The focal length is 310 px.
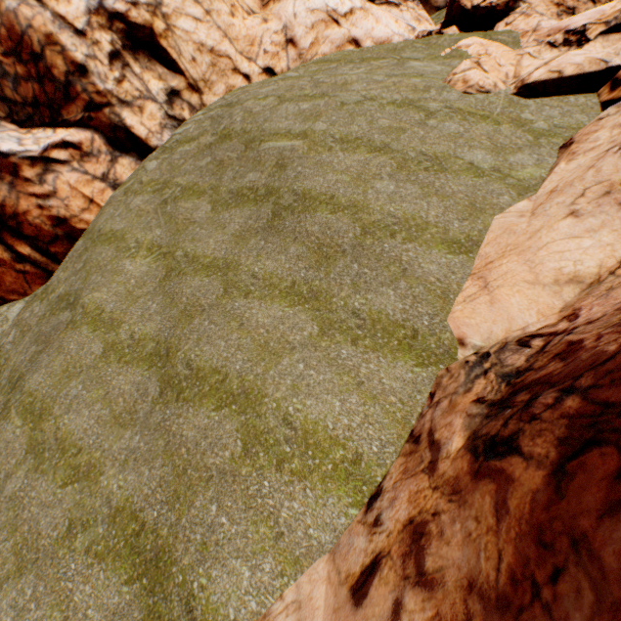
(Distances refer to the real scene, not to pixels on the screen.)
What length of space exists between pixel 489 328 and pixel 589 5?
2001cm

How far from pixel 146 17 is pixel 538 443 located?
23.4 meters

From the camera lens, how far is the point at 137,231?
12799mm

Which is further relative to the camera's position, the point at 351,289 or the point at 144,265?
the point at 144,265

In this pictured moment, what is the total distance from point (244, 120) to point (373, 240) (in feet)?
32.1

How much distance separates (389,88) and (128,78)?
13.2 meters

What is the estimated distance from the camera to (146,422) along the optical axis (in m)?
7.45

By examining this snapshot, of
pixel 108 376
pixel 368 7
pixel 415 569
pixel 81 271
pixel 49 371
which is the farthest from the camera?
pixel 368 7

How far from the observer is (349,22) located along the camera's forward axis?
2052 cm

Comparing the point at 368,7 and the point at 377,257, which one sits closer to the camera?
the point at 377,257

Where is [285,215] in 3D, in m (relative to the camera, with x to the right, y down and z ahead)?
(-0.80, -3.01, 9.94)

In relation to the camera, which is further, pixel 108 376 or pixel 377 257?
pixel 108 376

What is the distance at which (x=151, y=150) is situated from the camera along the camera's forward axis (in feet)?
56.2

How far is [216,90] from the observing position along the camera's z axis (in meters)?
18.7

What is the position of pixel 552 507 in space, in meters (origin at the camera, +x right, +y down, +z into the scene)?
(2.03, 1.65, 2.62)

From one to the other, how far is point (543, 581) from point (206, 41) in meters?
24.5

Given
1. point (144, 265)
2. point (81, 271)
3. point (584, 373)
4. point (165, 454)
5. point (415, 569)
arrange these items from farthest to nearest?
1. point (81, 271)
2. point (144, 265)
3. point (165, 454)
4. point (415, 569)
5. point (584, 373)

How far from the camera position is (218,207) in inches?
466

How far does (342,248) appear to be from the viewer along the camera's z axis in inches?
336

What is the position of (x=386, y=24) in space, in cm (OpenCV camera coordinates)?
(513, -1916, 2102)

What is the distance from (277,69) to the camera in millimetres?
20214

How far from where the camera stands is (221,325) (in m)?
8.22

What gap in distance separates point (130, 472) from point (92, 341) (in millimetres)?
5002
